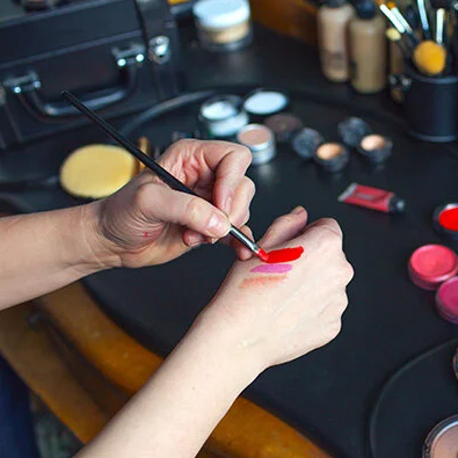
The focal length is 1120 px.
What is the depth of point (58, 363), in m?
1.05
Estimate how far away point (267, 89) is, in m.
1.17
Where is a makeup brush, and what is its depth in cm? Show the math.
Location: (154, 167)
Opposite edges: (64, 93), (268, 257)
Apparent span = √((268 − 64)² + (257 − 93)²) = 262 px
Actual span ≈ 18.8 cm
Distance = focal length × actual span / apparent span = 1120 × 18.8 / 262 = 80.4 cm
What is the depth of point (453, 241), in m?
0.96
